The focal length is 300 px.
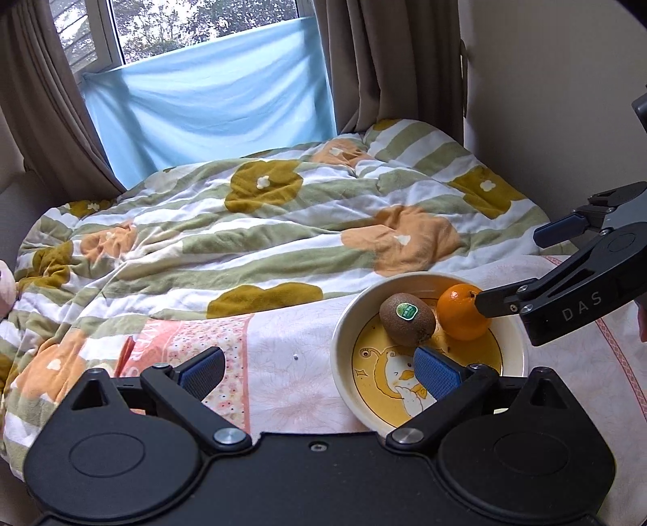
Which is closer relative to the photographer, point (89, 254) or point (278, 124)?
point (89, 254)

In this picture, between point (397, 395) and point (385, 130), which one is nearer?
point (397, 395)

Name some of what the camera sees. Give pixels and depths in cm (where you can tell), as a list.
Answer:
- brown kiwi (407, 320): 28.4 cm
- cream bowl (344, 344): 29.9 cm
- green-striped flowered quilt (263, 227): 78.2 cm
- pale floral cloth (283, 356): 32.5 cm
- blue-covered window (210, 97)

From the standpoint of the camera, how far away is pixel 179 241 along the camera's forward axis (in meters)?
0.781

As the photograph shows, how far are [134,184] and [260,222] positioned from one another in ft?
3.390

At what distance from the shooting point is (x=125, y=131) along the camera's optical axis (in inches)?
44.85

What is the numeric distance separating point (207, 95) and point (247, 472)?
149.4 cm

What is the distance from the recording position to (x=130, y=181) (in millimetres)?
1310

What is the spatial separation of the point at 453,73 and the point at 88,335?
5.426 ft

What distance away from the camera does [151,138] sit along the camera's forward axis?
1203mm

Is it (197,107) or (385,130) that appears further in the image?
(197,107)

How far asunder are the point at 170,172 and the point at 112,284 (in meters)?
0.576

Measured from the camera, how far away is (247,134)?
50.98 inches

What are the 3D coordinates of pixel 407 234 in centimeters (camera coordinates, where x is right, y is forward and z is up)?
(21.5, 70.3, 11.3)

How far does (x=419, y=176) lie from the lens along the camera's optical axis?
0.811m

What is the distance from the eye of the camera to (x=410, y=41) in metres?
0.876

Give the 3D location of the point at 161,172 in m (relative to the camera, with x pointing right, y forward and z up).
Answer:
(-0.672, 1.109, 0.465)

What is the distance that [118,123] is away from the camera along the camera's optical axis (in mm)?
1096
